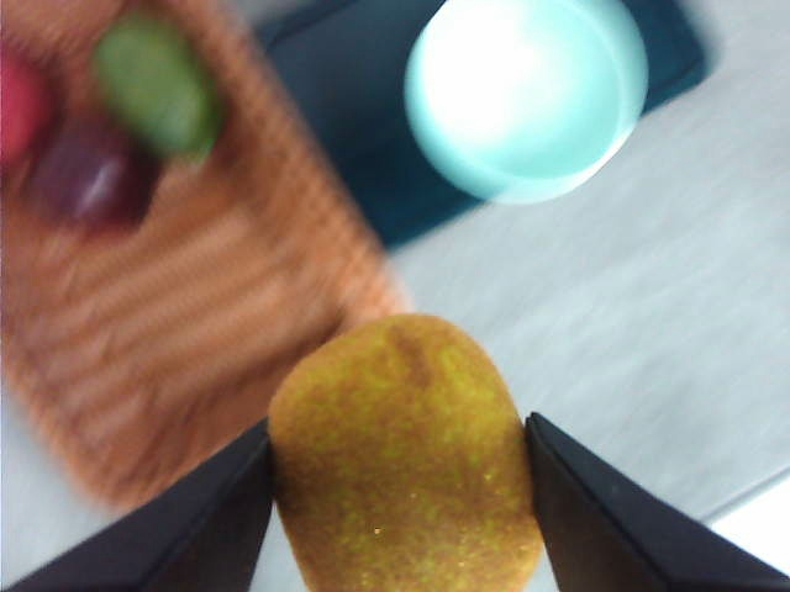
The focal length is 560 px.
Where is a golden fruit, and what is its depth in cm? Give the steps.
Position in the image: (401, 463)
Edges: (277, 474), (525, 445)
Size in pixels = √((525 - 277)² + (474 - 445)²) = 250 px
Actual size ≈ 4.9 cm
Distance from the camera = focal length · actual size / size in pixels = 560 · 4.9 / 250 = 11.0 cm
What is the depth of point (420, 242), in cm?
36.0
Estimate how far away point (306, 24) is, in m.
0.352
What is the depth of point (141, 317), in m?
0.343
